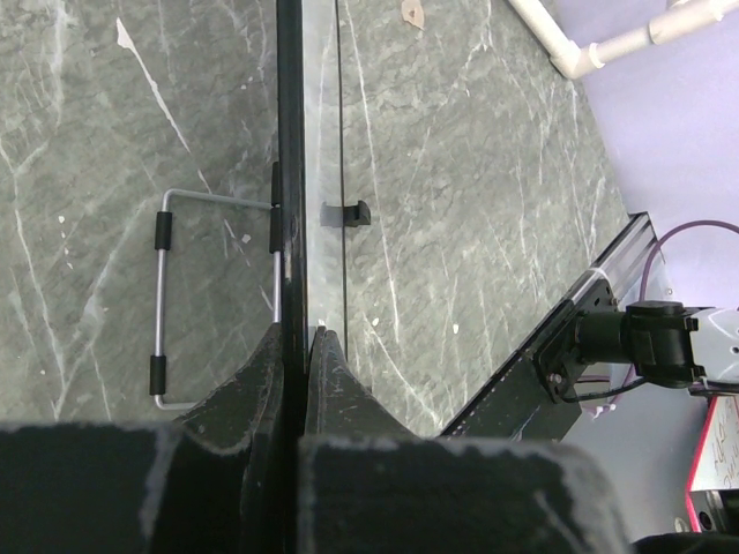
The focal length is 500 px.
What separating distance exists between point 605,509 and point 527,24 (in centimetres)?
72.8

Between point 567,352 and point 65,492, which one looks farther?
point 567,352

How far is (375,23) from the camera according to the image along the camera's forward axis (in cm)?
48.8

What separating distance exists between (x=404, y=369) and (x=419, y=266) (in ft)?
0.334

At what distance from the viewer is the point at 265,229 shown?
15.38 inches

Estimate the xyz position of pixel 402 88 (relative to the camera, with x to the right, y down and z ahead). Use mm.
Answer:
(32, -189, 503)

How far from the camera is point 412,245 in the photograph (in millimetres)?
491

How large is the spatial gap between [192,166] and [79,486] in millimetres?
358

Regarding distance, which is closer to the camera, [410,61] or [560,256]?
[410,61]

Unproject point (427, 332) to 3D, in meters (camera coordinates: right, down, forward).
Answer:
(0.056, 0.055, 0.494)

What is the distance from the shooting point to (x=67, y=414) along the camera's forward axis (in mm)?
291

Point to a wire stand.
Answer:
[159,302]

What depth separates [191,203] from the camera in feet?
1.159

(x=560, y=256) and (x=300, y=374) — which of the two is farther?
(x=560, y=256)

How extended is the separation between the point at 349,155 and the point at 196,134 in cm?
14.2

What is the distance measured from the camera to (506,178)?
23.62 inches

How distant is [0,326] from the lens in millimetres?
273

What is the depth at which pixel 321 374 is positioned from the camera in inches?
3.97
